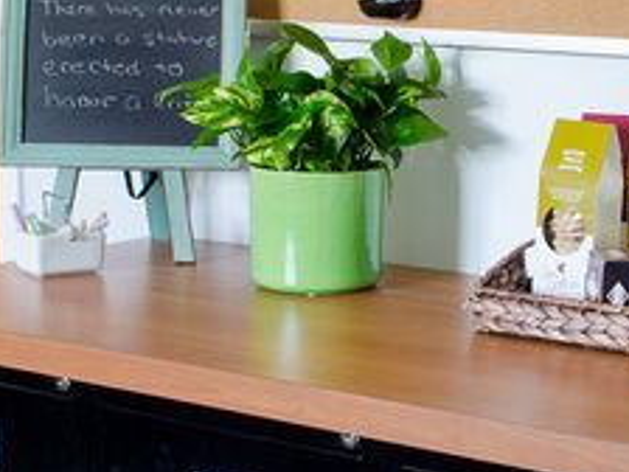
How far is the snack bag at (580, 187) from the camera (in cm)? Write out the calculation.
Opposite edges: (570, 119), (564, 248)
Actual size ≈ 14.1 cm
Apparent size = sqrt((570 - 564)^2 + (248 - 119)^2) = 129 px
Focal length ≈ 1820 px
Depth = focal length * actual size / apparent size = 1820 * 14.1 / 129 = 198.9 cm
